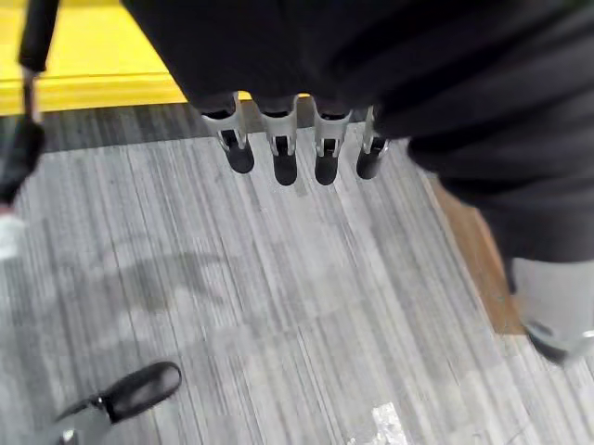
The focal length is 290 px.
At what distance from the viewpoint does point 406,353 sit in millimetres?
709

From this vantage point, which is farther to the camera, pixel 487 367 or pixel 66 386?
pixel 487 367

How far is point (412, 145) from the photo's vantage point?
3.18 inches

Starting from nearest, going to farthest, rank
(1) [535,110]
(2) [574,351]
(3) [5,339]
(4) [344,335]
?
(1) [535,110] < (2) [574,351] < (3) [5,339] < (4) [344,335]

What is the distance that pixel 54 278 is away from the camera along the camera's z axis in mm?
517

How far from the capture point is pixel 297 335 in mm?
633

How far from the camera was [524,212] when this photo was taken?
72 mm

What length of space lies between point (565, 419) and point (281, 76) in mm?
1200

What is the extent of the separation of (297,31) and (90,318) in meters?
0.628

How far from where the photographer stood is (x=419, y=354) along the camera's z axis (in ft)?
2.361

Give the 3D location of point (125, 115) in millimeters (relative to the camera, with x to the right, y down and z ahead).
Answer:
(-379, -266, 619)

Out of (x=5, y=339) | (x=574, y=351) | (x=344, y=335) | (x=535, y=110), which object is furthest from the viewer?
(x=344, y=335)

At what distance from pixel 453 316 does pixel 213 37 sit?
870 millimetres

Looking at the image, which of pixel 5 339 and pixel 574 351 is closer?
pixel 574 351

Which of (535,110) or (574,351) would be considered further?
(574,351)

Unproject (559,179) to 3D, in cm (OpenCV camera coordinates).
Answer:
(5.6, -1.3, 6.3)

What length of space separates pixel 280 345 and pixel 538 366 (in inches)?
30.57

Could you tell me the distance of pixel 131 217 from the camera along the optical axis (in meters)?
0.581

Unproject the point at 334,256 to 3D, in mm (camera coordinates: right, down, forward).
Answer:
(77, 41, 709)

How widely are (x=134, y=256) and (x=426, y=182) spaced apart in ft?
2.601

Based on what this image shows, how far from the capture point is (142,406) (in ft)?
1.632

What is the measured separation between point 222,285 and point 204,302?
0.160 ft

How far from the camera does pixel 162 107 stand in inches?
25.55
